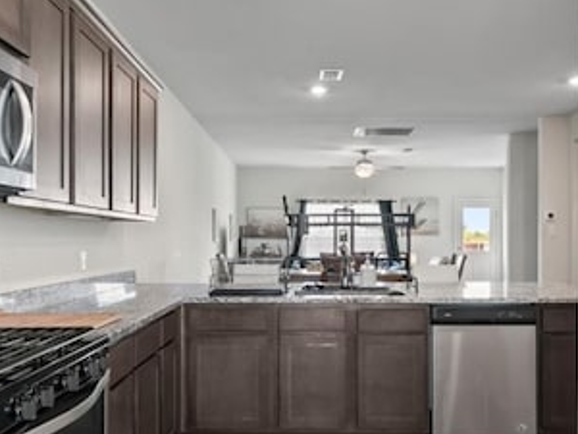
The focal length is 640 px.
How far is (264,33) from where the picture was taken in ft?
13.1

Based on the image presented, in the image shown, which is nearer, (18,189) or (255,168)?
(18,189)

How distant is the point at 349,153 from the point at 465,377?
601cm

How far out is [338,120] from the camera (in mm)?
6831

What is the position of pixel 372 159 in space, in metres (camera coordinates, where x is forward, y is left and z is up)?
(10.03, -1.31, 0.90)

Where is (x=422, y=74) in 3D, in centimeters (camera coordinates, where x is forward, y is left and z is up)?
(492, -103, 109)

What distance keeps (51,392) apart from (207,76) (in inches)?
146

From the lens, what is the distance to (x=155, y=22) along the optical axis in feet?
12.4

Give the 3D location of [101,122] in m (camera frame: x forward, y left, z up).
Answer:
(3.16, 0.92, 0.46)

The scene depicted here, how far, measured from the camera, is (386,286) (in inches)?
175

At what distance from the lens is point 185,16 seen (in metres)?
3.69

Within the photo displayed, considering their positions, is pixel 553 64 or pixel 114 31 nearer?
pixel 114 31

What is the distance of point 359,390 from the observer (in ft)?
12.3

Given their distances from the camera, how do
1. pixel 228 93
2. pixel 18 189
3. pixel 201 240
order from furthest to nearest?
pixel 201 240
pixel 228 93
pixel 18 189

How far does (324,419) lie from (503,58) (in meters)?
2.76

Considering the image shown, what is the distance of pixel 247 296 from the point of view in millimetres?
3881

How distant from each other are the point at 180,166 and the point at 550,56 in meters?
3.30

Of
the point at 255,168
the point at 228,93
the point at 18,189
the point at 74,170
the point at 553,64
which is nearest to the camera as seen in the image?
the point at 18,189

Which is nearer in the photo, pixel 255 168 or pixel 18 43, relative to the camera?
pixel 18 43

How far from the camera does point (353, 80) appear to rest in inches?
201

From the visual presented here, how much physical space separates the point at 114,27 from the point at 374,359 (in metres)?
2.53

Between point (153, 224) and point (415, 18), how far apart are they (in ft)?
8.69

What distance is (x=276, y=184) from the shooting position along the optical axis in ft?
37.8
